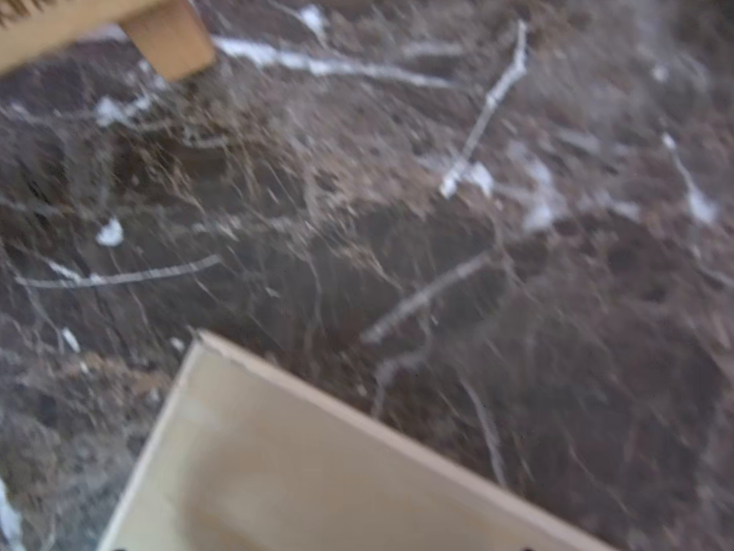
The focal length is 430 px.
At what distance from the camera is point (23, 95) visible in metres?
0.132

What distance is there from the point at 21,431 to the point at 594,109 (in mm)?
194

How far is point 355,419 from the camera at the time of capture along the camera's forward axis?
122 mm

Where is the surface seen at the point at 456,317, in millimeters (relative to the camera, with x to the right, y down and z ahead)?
(25, 11, 127)

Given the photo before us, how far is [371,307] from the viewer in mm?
126

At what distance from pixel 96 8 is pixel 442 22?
0.098 m

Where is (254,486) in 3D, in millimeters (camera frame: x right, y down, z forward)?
(-32, 56, 117)

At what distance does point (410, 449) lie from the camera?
12.1 centimetres

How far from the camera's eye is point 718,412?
0.125 m

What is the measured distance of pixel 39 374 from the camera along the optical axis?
12.1cm

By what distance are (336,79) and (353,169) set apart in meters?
0.028

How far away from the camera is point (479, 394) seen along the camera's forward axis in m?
0.124

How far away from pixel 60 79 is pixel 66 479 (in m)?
0.120

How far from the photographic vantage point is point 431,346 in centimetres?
12.5

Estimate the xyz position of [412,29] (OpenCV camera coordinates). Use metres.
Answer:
(0.013, -0.071, 0.138)

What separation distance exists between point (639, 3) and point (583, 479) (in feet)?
0.426

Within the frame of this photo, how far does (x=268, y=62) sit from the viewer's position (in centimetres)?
13.6

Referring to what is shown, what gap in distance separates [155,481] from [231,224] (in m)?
0.074
